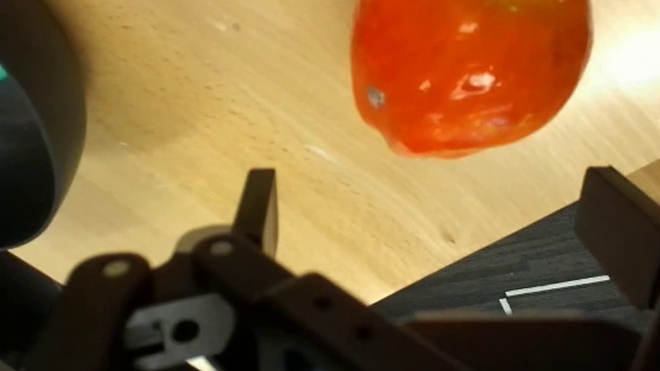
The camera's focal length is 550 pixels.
1. Estimate, in the real 3D scene, the distance from the spot at pixel x=407, y=24 to the spot at pixel x=233, y=155.
0.161 m
2. Estimate, in the real 3D scene, the distance from the spot at pixel x=397, y=108 to the spot at pixel x=368, y=345.
0.111 m
3. Estimate, in the real 3D scene, the distance from the spot at pixel x=301, y=230 to the spot at pixel x=218, y=325.
0.209 m
4. Depth check: which is nearer the camera, the spot at pixel x=280, y=218 or the spot at pixel x=218, y=325?
the spot at pixel x=218, y=325
5. What's the distance to the spot at pixel x=407, y=24 from the camera position?
0.163 m
6. Tell me the depth offset from the spot at pixel x=397, y=108 to the spot at pixel x=233, y=155.
0.122 m
7. depth from camera for the spot at pixel x=368, y=345
0.080 m
